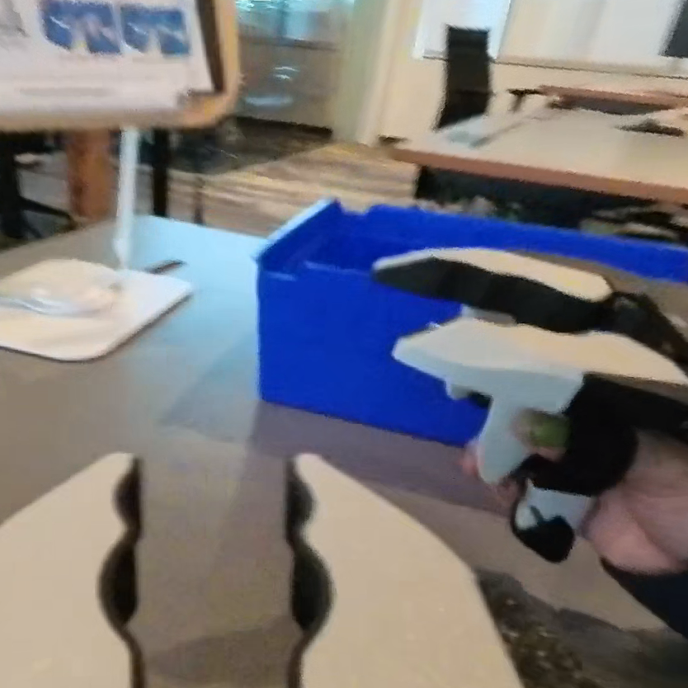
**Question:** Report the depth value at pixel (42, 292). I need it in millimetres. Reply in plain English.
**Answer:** Along the camera's viewing axis, pixel (42, 292) is 598 mm out.

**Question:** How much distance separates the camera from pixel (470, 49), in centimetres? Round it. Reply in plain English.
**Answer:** Pixel (470, 49) has a depth from the camera of 441 cm.

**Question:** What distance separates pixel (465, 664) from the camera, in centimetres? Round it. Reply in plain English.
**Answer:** Measured from the camera, pixel (465, 664) is 8 cm away.

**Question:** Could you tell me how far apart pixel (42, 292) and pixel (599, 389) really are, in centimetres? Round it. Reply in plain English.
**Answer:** The straight-line distance between pixel (42, 292) and pixel (599, 389) is 52 cm.

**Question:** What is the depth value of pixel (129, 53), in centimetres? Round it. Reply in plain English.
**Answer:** Looking through the camera, pixel (129, 53) is about 58 cm away.

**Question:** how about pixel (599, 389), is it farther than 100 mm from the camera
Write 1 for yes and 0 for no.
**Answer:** 1

